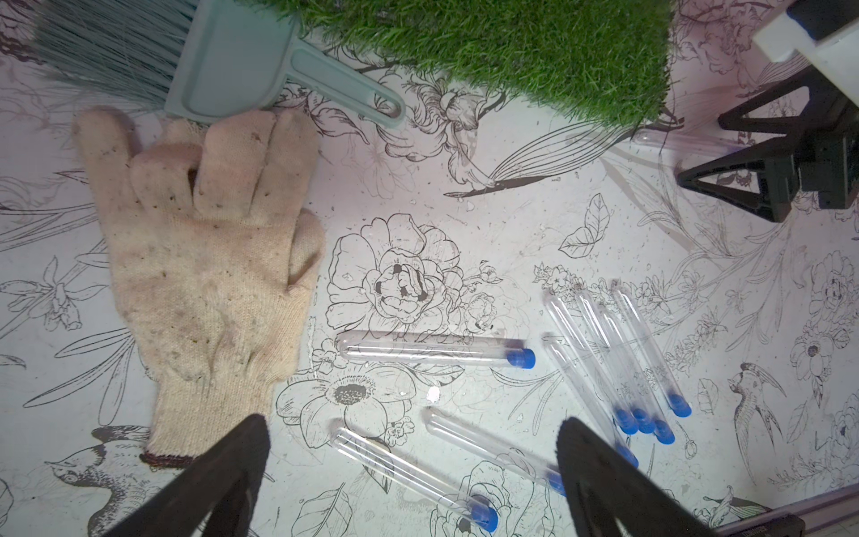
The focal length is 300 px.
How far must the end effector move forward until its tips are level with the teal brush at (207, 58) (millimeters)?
Approximately 147 millimeters.
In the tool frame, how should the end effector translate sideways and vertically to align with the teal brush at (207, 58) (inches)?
Shift 4.8 inches to the left and 4.3 inches up.
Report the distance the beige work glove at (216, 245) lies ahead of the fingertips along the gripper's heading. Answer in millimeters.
Close to 104 millimeters.
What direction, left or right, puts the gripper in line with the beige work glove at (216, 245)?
Looks like left.
